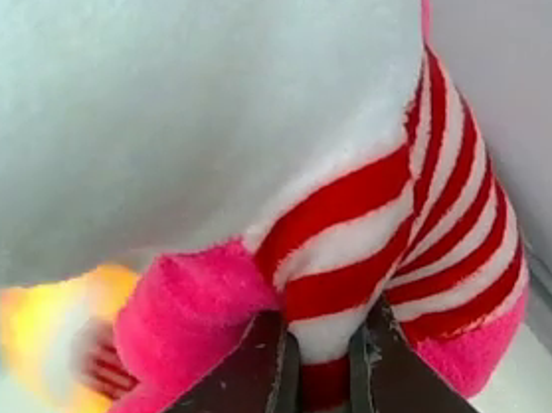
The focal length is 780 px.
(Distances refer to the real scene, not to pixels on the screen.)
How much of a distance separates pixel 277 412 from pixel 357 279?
0.030m

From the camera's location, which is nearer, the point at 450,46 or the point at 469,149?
the point at 469,149

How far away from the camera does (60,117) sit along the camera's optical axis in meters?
0.095

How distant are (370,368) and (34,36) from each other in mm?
57

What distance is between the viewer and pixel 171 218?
0.373 ft

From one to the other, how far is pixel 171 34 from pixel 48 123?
1.8cm

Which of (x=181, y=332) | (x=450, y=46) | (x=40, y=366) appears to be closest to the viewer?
(x=181, y=332)

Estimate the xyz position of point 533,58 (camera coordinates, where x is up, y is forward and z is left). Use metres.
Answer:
(0.081, 0.408, -0.139)

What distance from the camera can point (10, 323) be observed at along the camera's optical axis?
574 mm

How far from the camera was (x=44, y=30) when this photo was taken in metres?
0.090

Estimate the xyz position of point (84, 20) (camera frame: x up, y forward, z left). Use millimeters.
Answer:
(21, 91, 22)

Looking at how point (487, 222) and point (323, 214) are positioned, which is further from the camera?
point (487, 222)

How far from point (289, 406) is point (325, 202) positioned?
0.032 m

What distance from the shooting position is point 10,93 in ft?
0.301

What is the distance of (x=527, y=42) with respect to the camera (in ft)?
1.330

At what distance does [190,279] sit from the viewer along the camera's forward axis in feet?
0.411

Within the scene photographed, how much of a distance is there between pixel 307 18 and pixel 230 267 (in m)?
0.041

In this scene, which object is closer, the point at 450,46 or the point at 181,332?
the point at 181,332

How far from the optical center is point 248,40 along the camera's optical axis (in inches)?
3.92

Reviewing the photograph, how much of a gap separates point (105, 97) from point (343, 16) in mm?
32

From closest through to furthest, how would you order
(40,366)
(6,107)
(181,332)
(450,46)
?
(6,107)
(181,332)
(450,46)
(40,366)

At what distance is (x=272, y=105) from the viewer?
10.6cm

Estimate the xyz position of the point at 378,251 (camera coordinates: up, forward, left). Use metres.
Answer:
(-0.007, 0.111, -0.015)
